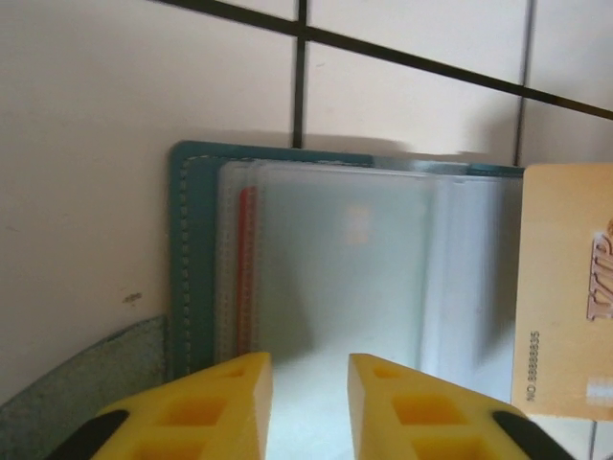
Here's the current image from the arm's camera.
After a vertical flip of this frame, where would the open card holder at pixel (192, 268) appear: right or left?
Answer: left
For the shortest reach from an image edge to the open card holder at pixel (192, 268), should the arm enter from the right or left edge?
Answer: left
